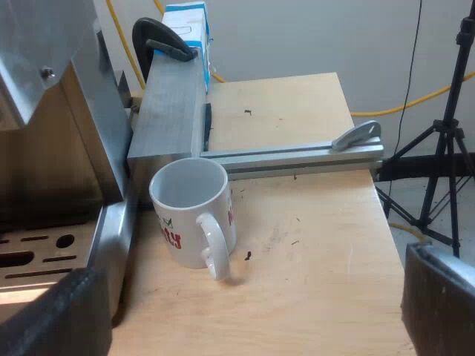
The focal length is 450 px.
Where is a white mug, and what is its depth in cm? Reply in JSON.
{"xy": [190, 193], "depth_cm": 51.7}
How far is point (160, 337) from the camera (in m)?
0.443
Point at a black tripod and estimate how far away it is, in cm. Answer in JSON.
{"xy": [447, 127], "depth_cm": 120.1}
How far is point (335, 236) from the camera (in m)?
0.519
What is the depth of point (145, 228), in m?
0.556
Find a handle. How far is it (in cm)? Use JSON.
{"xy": [215, 255], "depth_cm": 43.6}
